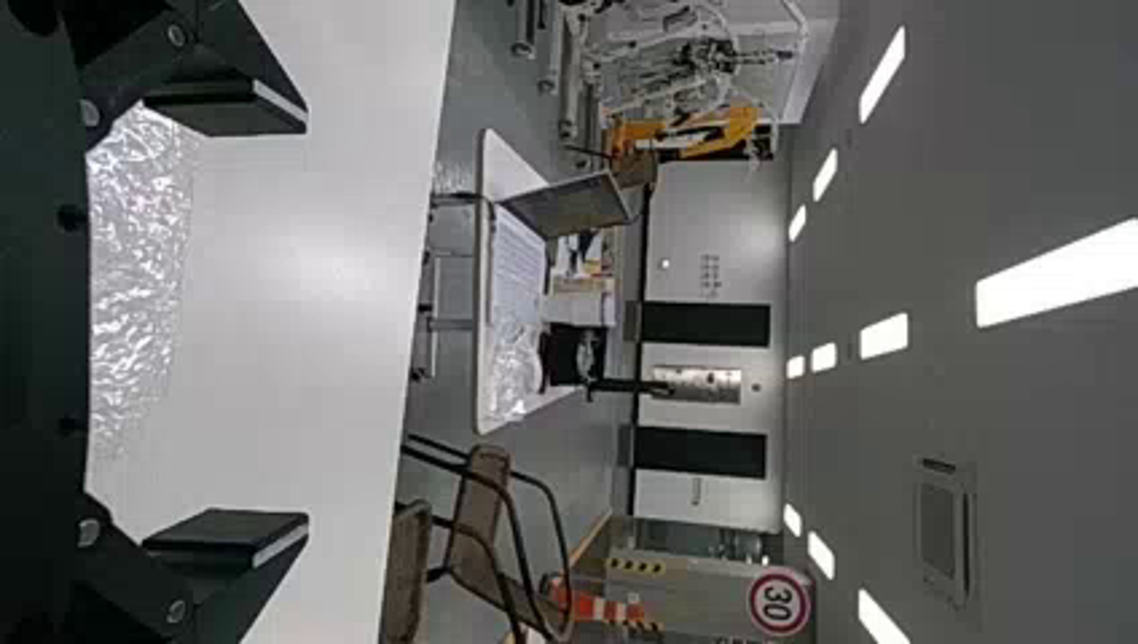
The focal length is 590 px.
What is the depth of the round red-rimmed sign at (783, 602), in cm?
432.0
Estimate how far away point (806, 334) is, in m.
8.636
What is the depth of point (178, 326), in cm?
36.4
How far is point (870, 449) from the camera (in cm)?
529.5
